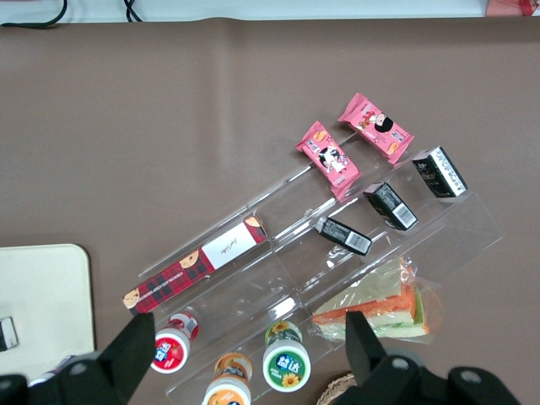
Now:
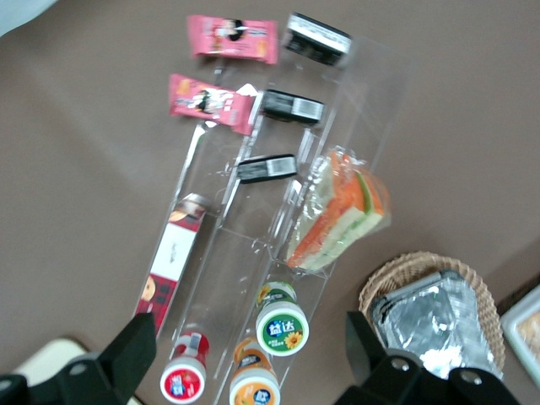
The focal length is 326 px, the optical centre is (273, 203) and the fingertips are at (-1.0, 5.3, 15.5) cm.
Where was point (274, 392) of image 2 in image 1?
out of view
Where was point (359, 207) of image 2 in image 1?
[411, 315]
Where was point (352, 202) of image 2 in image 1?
[408, 307]
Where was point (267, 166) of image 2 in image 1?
[348, 235]
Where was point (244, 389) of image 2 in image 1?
[224, 392]
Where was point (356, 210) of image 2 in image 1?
[409, 316]
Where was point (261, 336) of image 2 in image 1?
[269, 360]
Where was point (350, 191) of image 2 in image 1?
[410, 299]
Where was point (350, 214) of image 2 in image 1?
[401, 316]
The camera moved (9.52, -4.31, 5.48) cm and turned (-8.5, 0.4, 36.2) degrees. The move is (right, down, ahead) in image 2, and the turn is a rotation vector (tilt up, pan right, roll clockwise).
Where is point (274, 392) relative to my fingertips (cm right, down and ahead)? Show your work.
Same point in image 1: out of view, so can't triangulate
Depth ≈ 34.7 cm
Right of the camera ≈ 0.1 cm
Down from the camera ≈ 20.4 cm
From the fingertips = (right, down, depth) − fingertips = (0.1, 20.4, 34.7) − (-1.0, 5.3, 15.5) = (1.1, 15.1, 19.2) cm
Between the fingers? no
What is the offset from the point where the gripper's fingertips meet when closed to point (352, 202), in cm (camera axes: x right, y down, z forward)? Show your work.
Same point in image 1: (408, 307)
Lens distortion: small
Without the rotation = (408, 307) rotated by (8.5, -0.4, -36.2) degrees = (424, 163)
Parallax in x = 424 − 352 = 72 px
Pixels from centre = 424 − 273 = 151 px
Depth = (focal length × move right − pixels from centre × move ahead) / parallax = (326 × 9.52 − 151 × 5.48) / 72 = (3103.52 − 827.48) / 72 = 2276.04 / 72 = 31.6 cm
Right of the camera = (x − centre x) × depth / focal length = (352 − 273) × 31.6 / 326 = 7.7 cm
Down from the camera = (y − centre y) × depth / focal length = (202 − 203) × 31.6 / 326 = -0.1 cm
From the fingertips = (right, down, depth) − fingertips = (7.7, -0.1, 31.6) − (-1.0, 5.3, 15.5) = (8.7, -5.4, 16.1) cm
Between the fingers? no
